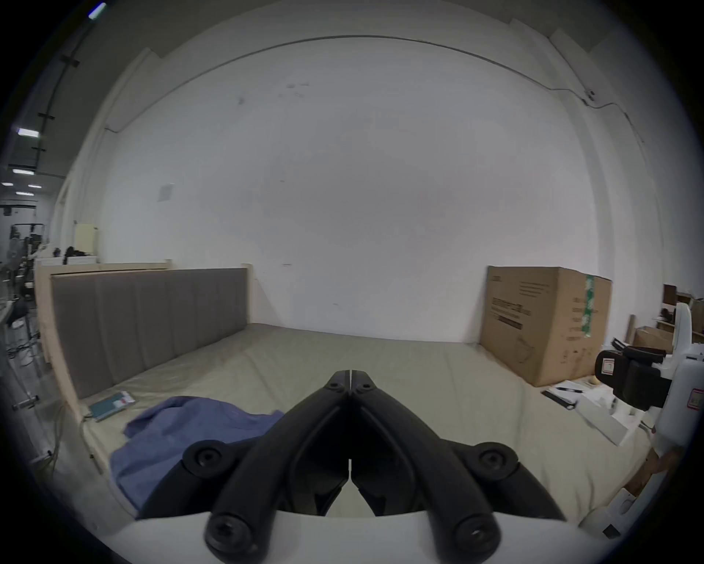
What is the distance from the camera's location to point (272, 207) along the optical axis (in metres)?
1.229

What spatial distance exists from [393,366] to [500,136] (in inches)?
67.56

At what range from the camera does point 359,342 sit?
1109 mm

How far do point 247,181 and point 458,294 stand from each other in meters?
1.580

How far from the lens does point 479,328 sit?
116.7 cm

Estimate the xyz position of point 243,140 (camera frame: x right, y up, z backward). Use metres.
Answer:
(-0.826, 1.077, -1.199)

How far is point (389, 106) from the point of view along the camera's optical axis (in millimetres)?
1112

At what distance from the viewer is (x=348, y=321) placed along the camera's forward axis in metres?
1.238

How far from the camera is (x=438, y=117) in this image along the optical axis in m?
1.079

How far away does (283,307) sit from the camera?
127.1 cm

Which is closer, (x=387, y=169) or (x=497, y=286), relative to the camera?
(x=497, y=286)

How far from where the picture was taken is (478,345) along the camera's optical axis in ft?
3.616

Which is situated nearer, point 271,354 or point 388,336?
point 271,354

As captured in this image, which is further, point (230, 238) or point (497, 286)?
point (230, 238)

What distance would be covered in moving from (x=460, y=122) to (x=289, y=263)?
1.554 meters

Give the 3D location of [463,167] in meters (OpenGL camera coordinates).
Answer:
(0.720, 0.746, -1.098)

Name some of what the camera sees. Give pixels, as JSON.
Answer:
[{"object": "grey headboard", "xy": [149, 320]}, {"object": "small teal book", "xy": [111, 405]}]

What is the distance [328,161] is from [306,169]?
0.152 meters
